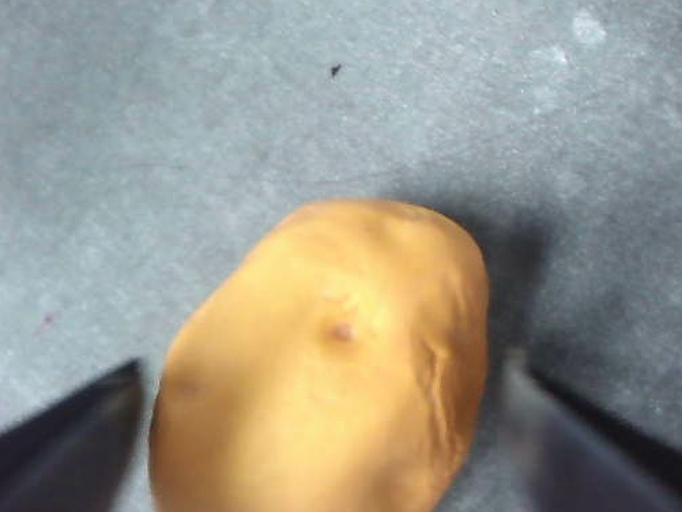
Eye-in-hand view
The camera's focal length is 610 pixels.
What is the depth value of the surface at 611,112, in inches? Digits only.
6
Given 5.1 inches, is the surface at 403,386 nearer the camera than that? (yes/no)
Yes
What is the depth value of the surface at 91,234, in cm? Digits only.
18
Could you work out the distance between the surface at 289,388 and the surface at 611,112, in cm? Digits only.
12
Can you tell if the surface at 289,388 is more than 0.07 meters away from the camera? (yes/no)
Yes
